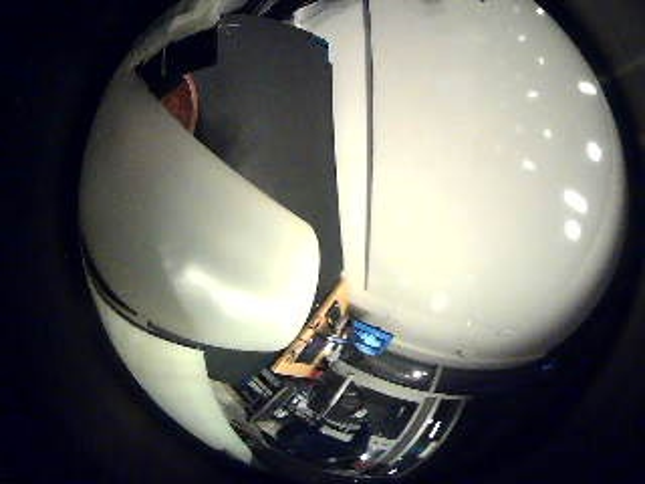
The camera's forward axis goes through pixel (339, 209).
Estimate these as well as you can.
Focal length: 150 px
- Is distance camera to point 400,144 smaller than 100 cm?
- Yes
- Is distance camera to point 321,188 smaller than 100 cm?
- Yes
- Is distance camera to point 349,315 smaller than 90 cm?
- No
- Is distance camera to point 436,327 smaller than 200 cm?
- Yes
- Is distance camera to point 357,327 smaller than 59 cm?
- No
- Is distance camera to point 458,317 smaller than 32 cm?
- No
